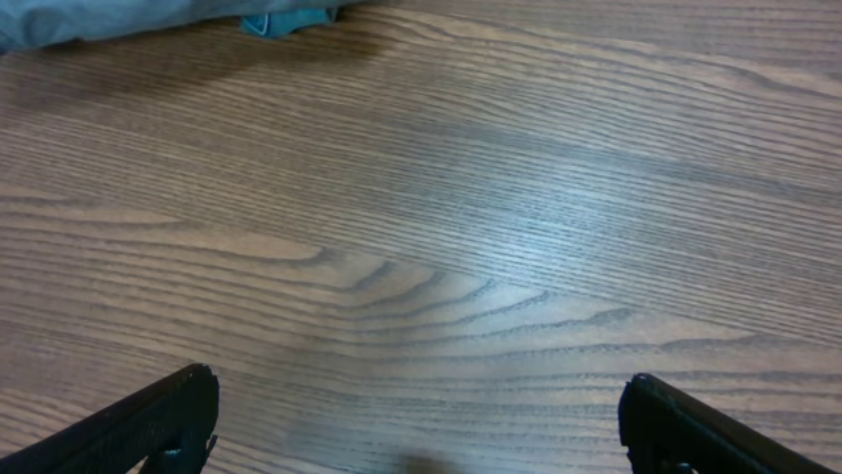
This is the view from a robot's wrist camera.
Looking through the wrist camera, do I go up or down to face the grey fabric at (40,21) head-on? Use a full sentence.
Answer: In the camera picture, the vertical way to aim at the grey fabric is up.
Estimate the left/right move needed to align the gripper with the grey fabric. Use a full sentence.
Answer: To line the gripper up with the grey fabric, it needs to move 18.2 cm to the left.
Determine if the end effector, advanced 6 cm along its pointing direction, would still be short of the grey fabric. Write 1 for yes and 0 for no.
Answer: 1
